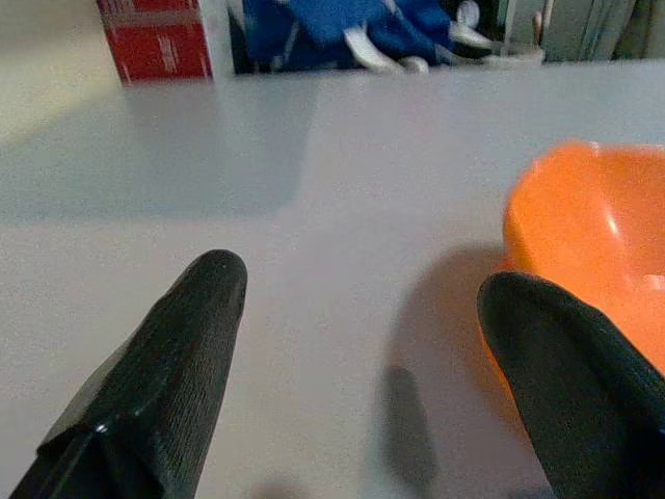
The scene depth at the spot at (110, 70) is 66 cm.
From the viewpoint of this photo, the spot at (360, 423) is 16 cm away.
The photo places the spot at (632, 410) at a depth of 6 cm.
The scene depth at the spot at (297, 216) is 30 cm.
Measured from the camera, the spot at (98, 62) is 62 cm away.
